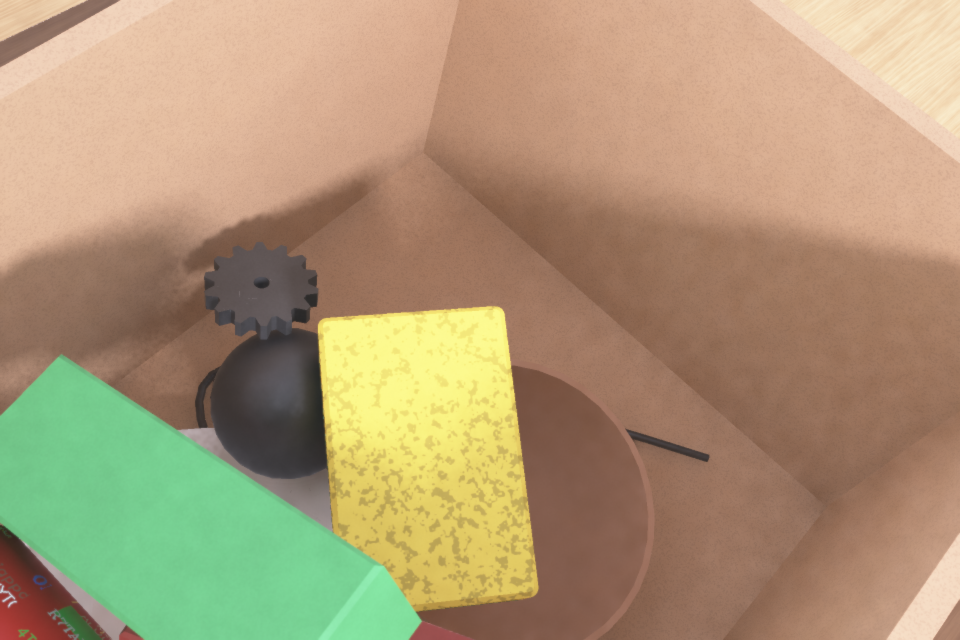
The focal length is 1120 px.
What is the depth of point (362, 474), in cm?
41.3
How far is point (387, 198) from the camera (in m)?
0.594
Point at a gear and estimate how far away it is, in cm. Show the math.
Position in the image: (261, 290)
Endpoints: (205, 298), (316, 283)
Size in pixels = √((316 - 205)² + (298 - 283)²) = 112 px
Physical size ≈ 4.6 cm
Distance = focal length × physical size / size in pixels = 1120 × 4.6 / 112 = 46.0 cm
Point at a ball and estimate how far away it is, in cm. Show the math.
Position in the image: (272, 405)
Endpoints: (261, 339), (271, 477)
Size in pixels = √((271 - 261)² + (477 - 339)²) = 138 px
Physical size ≈ 5.6 cm
Distance = focal length × physical size / size in pixels = 1120 × 5.6 / 138 = 45.4 cm
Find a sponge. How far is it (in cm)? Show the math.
Position in the image: (428, 453)
Endpoints: (407, 312), (441, 608)
Size in pixels = √((441 - 407)² + (608 - 312)²) = 298 px
Physical size ≈ 11.2 cm
Distance = focal length × physical size / size in pixels = 1120 × 11.2 / 298 = 42.1 cm
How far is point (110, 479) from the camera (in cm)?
29.9
